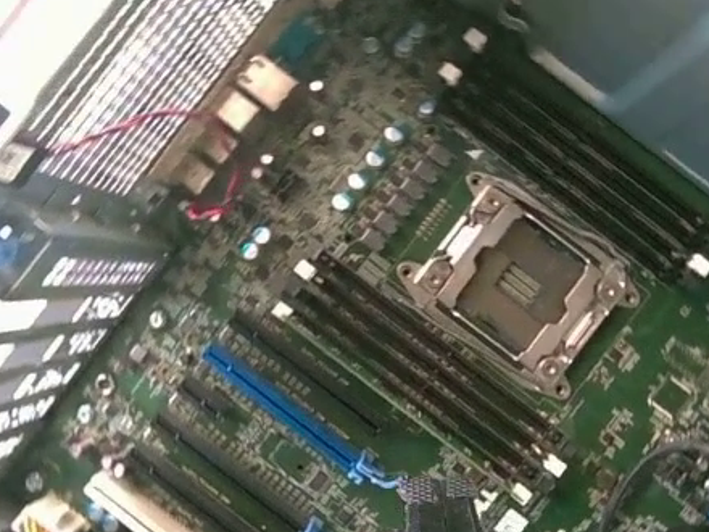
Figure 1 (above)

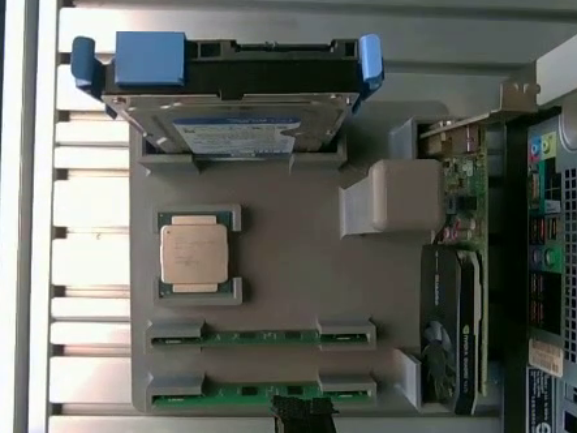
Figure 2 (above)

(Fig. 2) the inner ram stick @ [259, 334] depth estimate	33.6 centimetres
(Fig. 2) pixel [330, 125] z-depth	25.1 centimetres
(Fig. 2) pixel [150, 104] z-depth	20.9 centimetres
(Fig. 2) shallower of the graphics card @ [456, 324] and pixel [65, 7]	The graphics card @ [456, 324]
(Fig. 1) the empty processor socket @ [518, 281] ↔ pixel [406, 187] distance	7.1 centimetres
